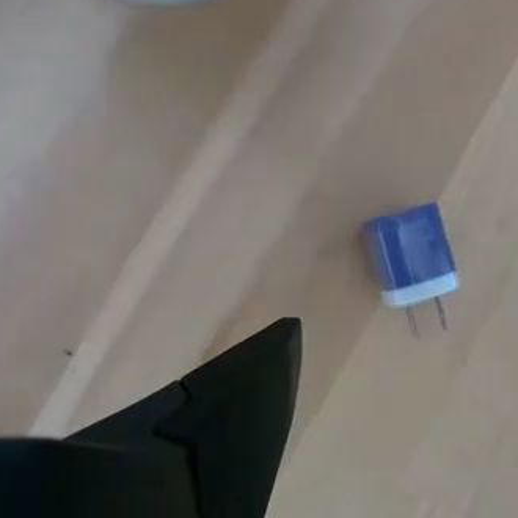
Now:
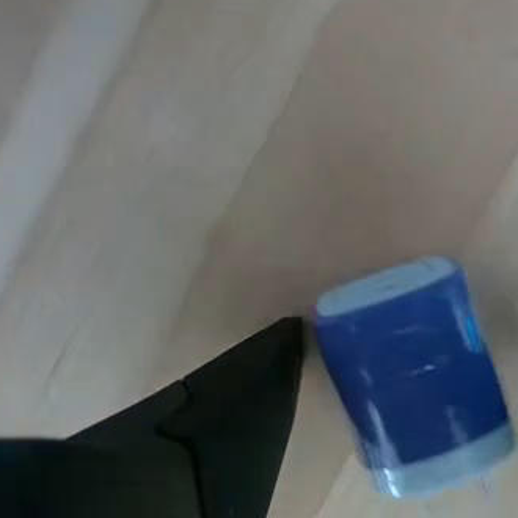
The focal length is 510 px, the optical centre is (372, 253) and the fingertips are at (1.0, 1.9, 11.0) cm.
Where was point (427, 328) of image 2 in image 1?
[419, 224]
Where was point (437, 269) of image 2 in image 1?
[422, 204]
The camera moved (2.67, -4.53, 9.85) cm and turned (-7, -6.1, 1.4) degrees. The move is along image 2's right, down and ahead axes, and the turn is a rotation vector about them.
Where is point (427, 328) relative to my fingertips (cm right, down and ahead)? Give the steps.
In image 1: (419, 224)
Lens distortion: small
Corrected for the turn = (419, 224) rotated by (7, 6.1, -1.4) degrees = (474, 158)
Disparity in y = 158 − 328 = -170 px
Pixels from centre = 158 − 253 = -95 px
Depth = (focal length × move down − pixels from centre × move ahead) ÷ disparity = (510 × (-4.53) − (-95) × 9.85) ÷ (-170) = (-2310.3 − (-935.75)) ÷ (-170) = -1374.55 ÷ (-170) = 8.1 cm
Right of the camera = (x − centre x) × depth ÷ focal length = (427 − 372) × 8.1 ÷ 510 = 0.9 cm
Down from the camera = (y − centre y) × depth ÷ focal length = (328 − 253) × 8.1 ÷ 510 = 1.2 cm
Offset = (right, down, depth) − fingertips = (0.9, 1.2, 8.1) − (1.0, 1.9, 11.0) = (-0.1, -0.7, -2.9) cm
Would the fingertips close on that exact spot? maybe
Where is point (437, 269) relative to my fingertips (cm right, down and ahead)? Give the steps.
In image 1: (422, 204)
Lens distortion: small
Corrected for the turn = (422, 204) rotated by (7, 6.1, -1.4) degrees = (477, 137)
Disparity in y = 137 − 269 = -132 px
Pixels from centre = 137 − 253 = -116 px
Depth = (focal length × move down − pixels from centre × move ahead) ÷ disparity = (510 × (-4.53) − (-116) × 9.85) ÷ (-132) = (-2310.3 − (-1142.6)) ÷ (-132) = -1167.7 ÷ (-132) = 8.8 cm
Right of the camera = (x − centre x) × depth ÷ focal length = (437 − 372) × 8.8 ÷ 510 = 1.1 cm
Down from the camera = (y − centre y) × depth ÷ focal length = (269 − 253) × 8.8 ÷ 510 = 0.3 cm
Offset = (right, down, depth) − fingertips = (1.1, 0.3, 8.8) − (1.0, 1.9, 11.0) = (0.1, -1.6, -2.2) cm
Would the fingertips close on that exact spot? no
